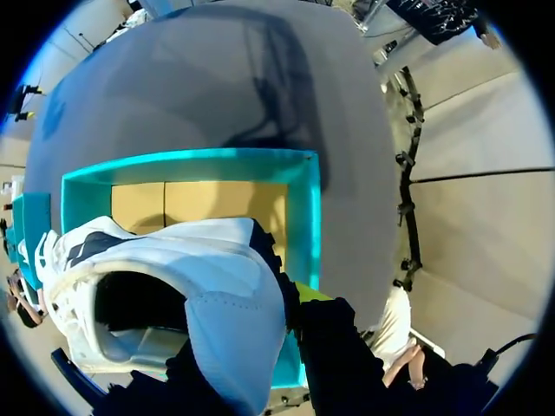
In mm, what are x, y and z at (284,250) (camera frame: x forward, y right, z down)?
(298, 15, 64)

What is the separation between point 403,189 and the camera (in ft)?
3.71

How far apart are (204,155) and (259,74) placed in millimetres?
261

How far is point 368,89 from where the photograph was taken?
1.021 ft

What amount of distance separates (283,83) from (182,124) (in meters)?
0.21

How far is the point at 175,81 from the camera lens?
27.1 centimetres

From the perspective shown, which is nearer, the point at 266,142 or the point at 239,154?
the point at 239,154

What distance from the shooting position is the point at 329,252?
0.31 m

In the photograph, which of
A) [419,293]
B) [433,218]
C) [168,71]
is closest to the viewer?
[168,71]

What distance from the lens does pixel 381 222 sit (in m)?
0.32

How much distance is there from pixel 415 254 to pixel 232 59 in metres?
1.64

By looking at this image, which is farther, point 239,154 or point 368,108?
point 368,108

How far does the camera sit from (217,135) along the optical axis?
0.29m

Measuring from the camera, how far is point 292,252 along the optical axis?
0.826 feet

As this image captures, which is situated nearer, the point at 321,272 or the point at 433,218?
the point at 321,272

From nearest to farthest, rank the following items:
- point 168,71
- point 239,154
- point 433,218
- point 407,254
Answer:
point 239,154 < point 168,71 < point 433,218 < point 407,254

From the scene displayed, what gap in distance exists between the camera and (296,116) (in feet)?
0.98

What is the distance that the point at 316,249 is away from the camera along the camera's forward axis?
0.16 m

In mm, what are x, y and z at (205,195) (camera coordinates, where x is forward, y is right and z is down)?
(283, -115, -27)

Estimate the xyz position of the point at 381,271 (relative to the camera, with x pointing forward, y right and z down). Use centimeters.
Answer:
(32.5, 22.1, 12.5)

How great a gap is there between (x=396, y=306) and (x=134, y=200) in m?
1.01

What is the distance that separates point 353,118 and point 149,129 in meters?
0.41
